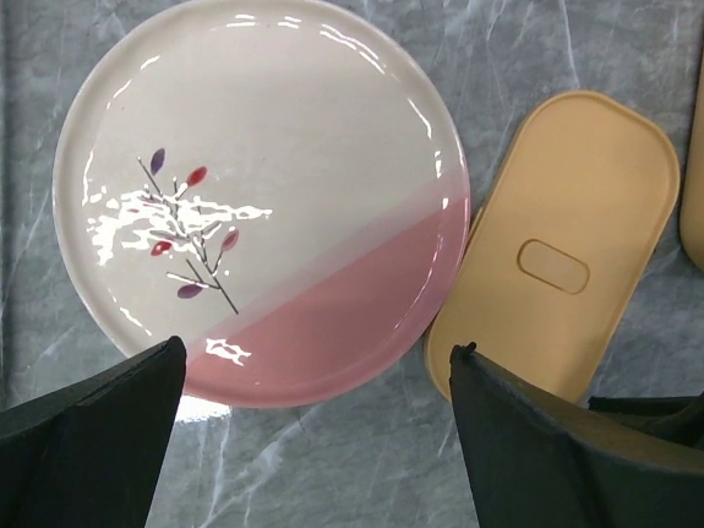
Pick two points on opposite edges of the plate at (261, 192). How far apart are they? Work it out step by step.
Actual span: about 21.1 cm
Edges: (54, 203), (468, 203)
Span in the image = 468 - 54 = 414 px
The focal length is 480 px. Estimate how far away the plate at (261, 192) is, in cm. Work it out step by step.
Depth = focal length * actual span / span in the image = 480 * 21.1 / 414 = 24.5 cm
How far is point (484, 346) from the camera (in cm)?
27.2
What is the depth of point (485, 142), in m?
0.27
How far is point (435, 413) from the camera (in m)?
0.28
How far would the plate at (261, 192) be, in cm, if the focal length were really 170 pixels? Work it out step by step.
Depth = focal length * actual span / span in the image = 170 * 21.1 / 414 = 8.7 cm
